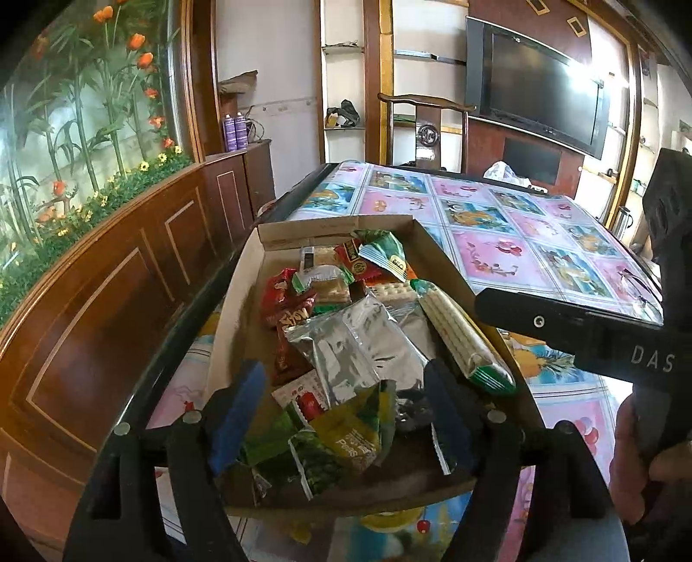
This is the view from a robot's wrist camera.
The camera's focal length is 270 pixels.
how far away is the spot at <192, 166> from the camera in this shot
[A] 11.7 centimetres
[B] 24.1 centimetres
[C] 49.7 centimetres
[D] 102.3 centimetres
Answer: D
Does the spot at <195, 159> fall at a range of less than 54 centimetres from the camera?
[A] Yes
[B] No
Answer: B
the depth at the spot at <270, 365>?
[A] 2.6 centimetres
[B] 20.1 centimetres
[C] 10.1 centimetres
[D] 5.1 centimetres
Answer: B
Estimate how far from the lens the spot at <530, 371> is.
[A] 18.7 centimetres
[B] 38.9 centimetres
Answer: A
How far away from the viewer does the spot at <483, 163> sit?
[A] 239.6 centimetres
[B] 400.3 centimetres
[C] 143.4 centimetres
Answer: C
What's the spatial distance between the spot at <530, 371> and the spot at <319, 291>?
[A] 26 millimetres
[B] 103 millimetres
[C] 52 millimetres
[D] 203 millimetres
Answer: D
